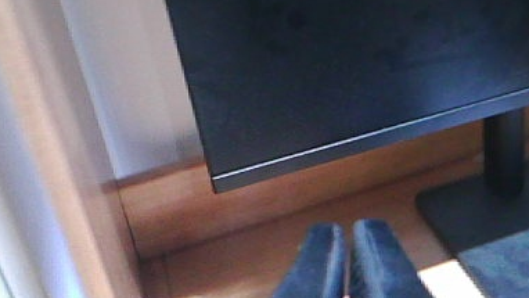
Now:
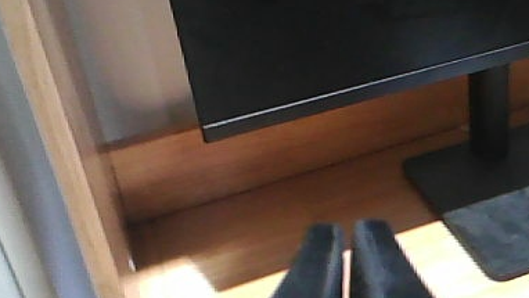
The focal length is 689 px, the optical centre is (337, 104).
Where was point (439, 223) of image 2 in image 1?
[454, 263]
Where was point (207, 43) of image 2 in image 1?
[216, 94]
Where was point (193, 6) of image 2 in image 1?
[202, 58]
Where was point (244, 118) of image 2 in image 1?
[254, 168]
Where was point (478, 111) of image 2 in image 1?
[493, 146]
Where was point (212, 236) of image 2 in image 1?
[223, 273]
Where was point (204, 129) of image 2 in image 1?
[213, 179]
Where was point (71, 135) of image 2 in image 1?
[78, 198]
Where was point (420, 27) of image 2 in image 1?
[434, 72]
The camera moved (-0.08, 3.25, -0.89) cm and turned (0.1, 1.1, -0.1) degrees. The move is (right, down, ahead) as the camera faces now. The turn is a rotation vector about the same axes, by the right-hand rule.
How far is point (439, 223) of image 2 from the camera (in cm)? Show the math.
In image 1: (454, 263)
Lens distortion: small
Without the rotation = (454, 263) rotated by (-0.1, -1.1, 0.1) degrees = (440, 264)
Shift in y = 264 − 223 = 41 px
Pixels from centre = 264 − 104 = 160 px
Depth = (focal length × move down − pixels from centre × move ahead) ÷ shift = (689 × 3.25 − 160 × (-0.89)) ÷ 41 = (2239.25 − (-142.4)) ÷ 41 = 2381.65 ÷ 41 = 58.1 cm
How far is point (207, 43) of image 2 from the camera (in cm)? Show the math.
In image 1: (216, 94)
Lens distortion: small
Without the rotation = (216, 94) rotated by (-0.1, -1.1, 0.1) degrees = (202, 95)
Shift in y = 95 − 43 = 52 px
Pixels from centre = 95 − 104 = -9 px
Depth = (focal length × move down − pixels from centre × move ahead) ÷ shift = (689 × 3.25 − (-9) × (-0.89)) ÷ 52 = (2239.25 − 8.01) ÷ 52 = 2231.24 ÷ 52 = 42.9 cm
